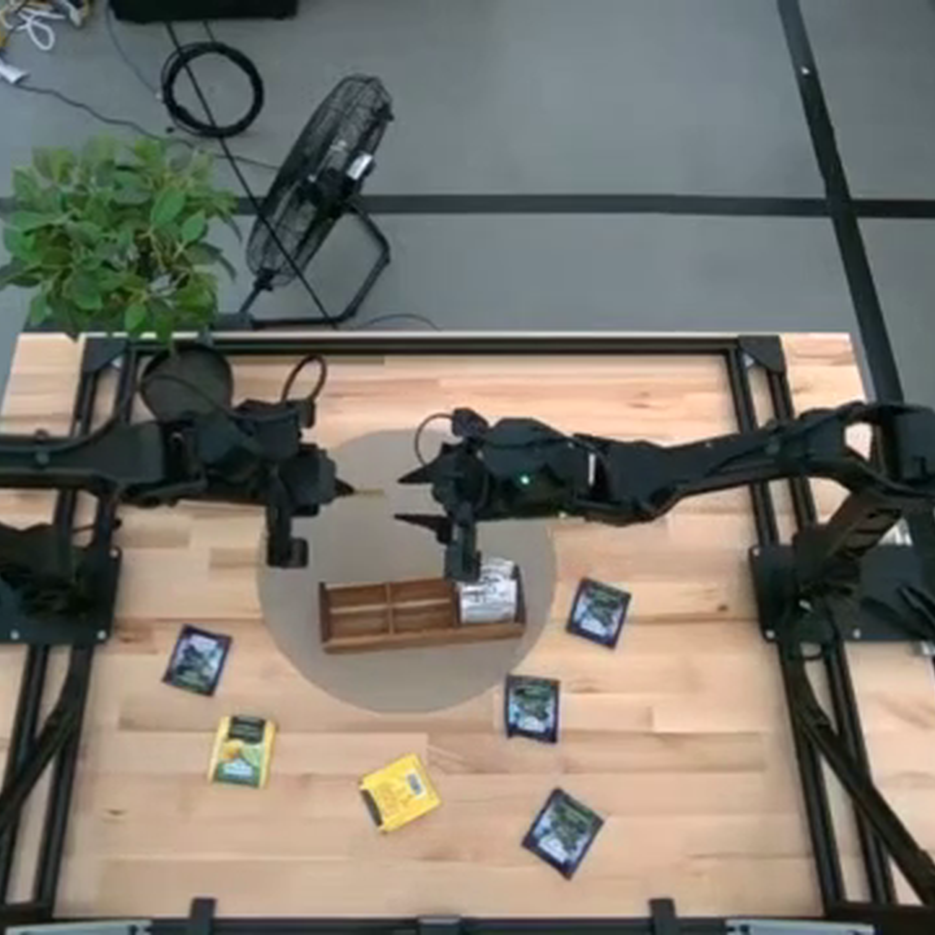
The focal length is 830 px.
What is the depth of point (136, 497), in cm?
76.0
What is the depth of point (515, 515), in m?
0.851
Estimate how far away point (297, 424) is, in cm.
88.2
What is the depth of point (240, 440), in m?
0.752
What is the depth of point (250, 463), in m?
0.772
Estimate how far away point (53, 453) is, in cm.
72.9
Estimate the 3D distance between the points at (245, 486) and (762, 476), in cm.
48.9
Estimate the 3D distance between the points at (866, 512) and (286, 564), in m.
0.566
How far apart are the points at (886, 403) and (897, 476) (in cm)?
6.5
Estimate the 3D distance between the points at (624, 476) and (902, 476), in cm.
22.9
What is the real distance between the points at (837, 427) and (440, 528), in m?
0.387
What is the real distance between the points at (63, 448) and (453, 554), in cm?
38.3
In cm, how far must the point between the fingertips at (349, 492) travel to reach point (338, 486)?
2.5
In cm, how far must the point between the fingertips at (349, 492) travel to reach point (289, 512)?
9.0
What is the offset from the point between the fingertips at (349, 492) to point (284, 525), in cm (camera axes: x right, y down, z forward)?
-6.3, 3.4, -7.0
